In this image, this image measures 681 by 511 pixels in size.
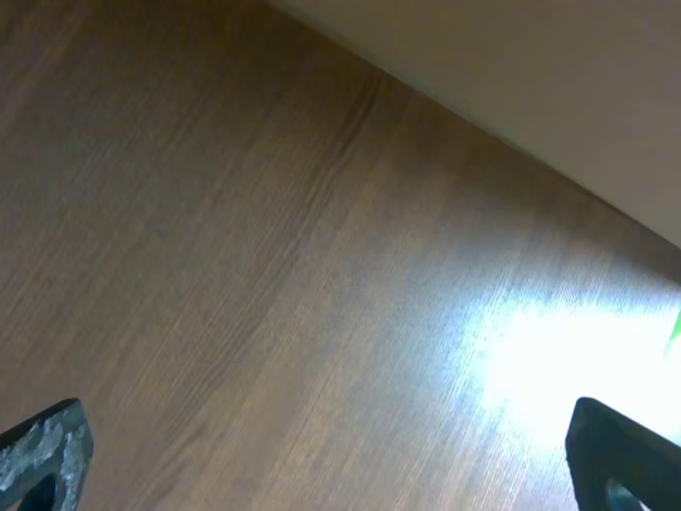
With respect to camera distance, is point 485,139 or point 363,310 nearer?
point 363,310

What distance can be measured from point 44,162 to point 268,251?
209mm

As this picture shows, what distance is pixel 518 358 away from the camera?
44.8 centimetres

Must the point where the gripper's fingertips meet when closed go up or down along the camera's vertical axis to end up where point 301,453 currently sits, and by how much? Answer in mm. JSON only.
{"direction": "down", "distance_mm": 138}

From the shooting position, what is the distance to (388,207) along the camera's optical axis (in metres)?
0.44

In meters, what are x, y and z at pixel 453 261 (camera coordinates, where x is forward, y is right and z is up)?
(0.448, 0.109, -0.006)

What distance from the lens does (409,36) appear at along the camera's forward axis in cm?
40.5

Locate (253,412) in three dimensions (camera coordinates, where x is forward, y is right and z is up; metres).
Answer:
(0.398, -0.076, -0.136)

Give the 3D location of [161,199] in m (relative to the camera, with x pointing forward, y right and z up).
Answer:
(0.406, -0.160, 0.050)

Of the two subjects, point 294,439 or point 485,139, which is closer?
point 294,439

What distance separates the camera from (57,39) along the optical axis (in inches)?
16.06

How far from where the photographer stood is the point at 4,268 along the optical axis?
377mm

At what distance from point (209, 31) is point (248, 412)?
0.35 meters

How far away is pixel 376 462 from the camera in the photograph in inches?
16.20

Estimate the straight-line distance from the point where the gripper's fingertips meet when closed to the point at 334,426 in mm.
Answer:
335

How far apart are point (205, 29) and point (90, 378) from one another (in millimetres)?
332

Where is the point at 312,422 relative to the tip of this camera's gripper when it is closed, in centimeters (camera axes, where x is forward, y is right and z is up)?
(31.1, -2.2, -11.2)

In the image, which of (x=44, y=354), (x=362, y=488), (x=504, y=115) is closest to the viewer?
(x=44, y=354)

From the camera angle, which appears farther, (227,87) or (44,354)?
(227,87)

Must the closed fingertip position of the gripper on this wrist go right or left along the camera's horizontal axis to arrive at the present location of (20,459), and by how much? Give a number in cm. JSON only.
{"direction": "left", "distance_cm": 5.0}

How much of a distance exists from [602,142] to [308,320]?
11.98 inches

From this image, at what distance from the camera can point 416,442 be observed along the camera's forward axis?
0.42 meters

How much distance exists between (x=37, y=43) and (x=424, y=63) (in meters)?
0.35

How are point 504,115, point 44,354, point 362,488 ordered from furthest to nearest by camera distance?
point 504,115
point 362,488
point 44,354

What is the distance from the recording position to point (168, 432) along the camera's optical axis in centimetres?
38.4

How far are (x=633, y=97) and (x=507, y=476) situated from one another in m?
0.34

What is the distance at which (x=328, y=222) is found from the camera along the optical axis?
43.1 cm
